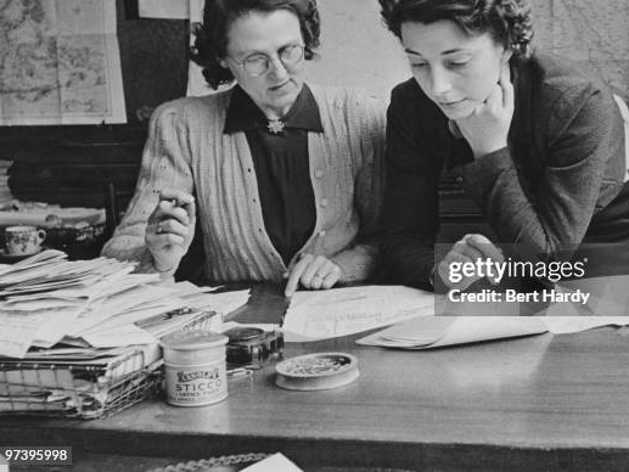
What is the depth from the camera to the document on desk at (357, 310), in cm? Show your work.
Edges: (282, 318), (434, 305)
Real span across the line of sight ≈ 21.3 cm
Span in pixels = √((434 - 282)² + (318 - 305)²) = 153 px
Focal length ≈ 860 px
Depth = focal length × real span / span in pixels = 860 × 21.3 / 153 = 119.7 cm
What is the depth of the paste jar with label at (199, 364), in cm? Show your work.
Edges: (194, 330), (194, 407)
Real span across the line of sight ≈ 8.0 cm
Span in pixels = 407 - 330 = 77 px
Depth = focal length × real span / span in pixels = 860 × 8.0 / 77 = 89.4 cm
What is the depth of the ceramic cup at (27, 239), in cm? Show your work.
Edges: (4, 238), (45, 238)
Real span across the line of sight ≈ 8.7 cm
Span in pixels = 45 - 4 = 41 px
Depth = focal length × real span / span in pixels = 860 × 8.7 / 41 = 182.5 cm
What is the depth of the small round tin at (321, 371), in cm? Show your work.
Edges: (274, 375), (358, 368)
Real span across the line of sight ≈ 9.2 cm
Span in pixels = √((358 - 274)² + (375 - 368)²) = 84 px
Depth = focal length × real span / span in pixels = 860 × 9.2 / 84 = 94.2 cm
